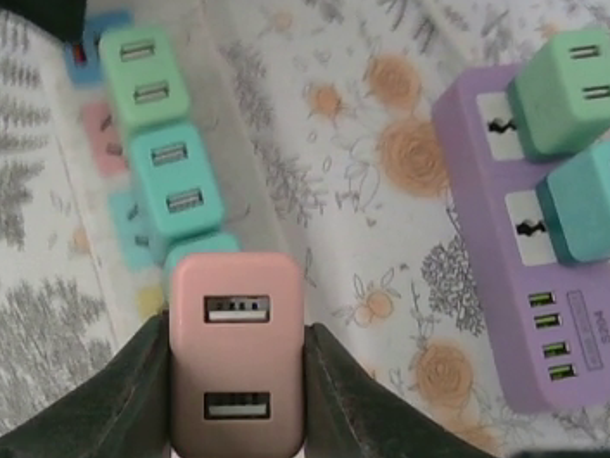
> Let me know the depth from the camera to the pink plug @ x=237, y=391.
4.9 inches
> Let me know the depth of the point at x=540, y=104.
11.8 inches
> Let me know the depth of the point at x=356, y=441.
3.2 inches
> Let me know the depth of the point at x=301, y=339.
5.0 inches
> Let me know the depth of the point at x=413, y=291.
12.6 inches
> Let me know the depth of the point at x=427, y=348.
12.4 inches
